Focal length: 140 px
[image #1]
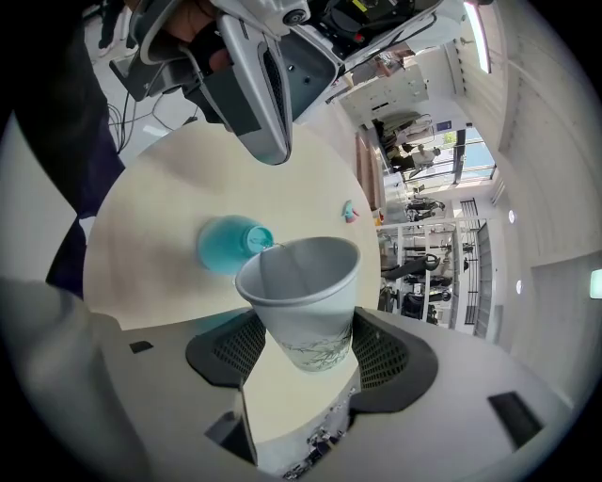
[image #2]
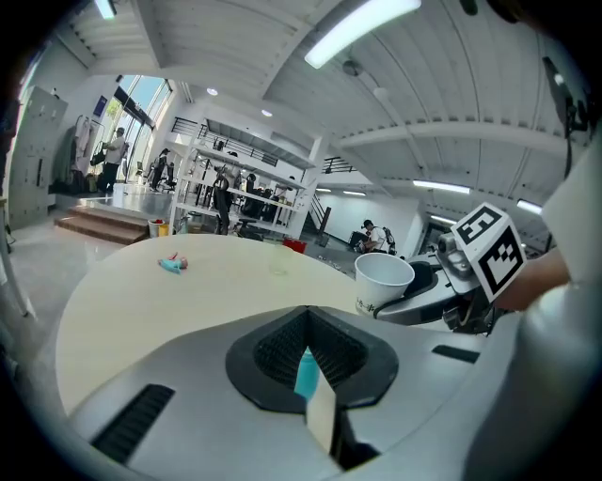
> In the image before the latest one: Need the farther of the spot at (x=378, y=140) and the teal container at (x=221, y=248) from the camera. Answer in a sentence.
Between the spot at (x=378, y=140) and the teal container at (x=221, y=248), the object deeper in the scene is the spot at (x=378, y=140).
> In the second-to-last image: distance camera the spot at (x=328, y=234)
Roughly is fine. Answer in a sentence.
In camera coordinates, the spot at (x=328, y=234) has a depth of 0.42 m.
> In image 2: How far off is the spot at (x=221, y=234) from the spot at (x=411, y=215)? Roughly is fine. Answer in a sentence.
The spot at (x=411, y=215) and the spot at (x=221, y=234) sit about 5.26 m from each other.
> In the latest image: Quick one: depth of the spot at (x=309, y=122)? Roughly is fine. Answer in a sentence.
The range from the camera to the spot at (x=309, y=122) is 2.36 m.
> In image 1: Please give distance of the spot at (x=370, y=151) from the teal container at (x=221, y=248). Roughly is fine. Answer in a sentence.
The distance of the spot at (x=370, y=151) from the teal container at (x=221, y=248) is about 3.74 m.
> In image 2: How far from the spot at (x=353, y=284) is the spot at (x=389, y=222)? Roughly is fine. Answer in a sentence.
Taking depth into account, the spot at (x=389, y=222) and the spot at (x=353, y=284) are 4.91 m apart.
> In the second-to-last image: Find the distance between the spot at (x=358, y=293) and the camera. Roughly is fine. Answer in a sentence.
The z-distance from the camera to the spot at (x=358, y=293) is 0.55 m.
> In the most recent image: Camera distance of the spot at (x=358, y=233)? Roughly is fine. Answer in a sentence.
The z-distance from the camera to the spot at (x=358, y=233) is 5.37 m.
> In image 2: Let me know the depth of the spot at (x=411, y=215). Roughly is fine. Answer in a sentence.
Looking through the camera, the spot at (x=411, y=215) is about 4.06 m away.
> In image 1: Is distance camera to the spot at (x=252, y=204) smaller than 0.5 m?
yes
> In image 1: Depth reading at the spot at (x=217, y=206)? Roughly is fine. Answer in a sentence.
As far as I can tell, the spot at (x=217, y=206) is 0.21 m from the camera.
